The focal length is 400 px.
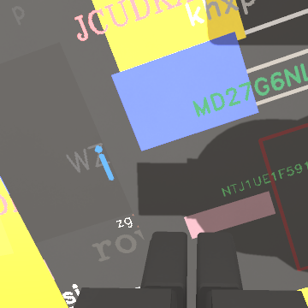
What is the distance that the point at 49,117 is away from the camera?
0.529 ft

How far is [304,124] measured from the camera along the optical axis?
153mm

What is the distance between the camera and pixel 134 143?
6.36 inches

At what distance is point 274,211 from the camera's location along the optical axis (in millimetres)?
166

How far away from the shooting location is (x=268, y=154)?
0.158 m

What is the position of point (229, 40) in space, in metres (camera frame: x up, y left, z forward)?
(0.042, -0.028, 0.146)

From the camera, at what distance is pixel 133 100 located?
0.513ft

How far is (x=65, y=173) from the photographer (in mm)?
168

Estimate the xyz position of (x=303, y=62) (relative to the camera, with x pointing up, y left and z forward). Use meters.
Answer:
(0.034, -0.056, 0.146)

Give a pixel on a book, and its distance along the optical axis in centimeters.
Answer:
(190, 138), 15.9 centimeters

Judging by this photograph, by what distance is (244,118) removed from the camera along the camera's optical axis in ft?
0.507
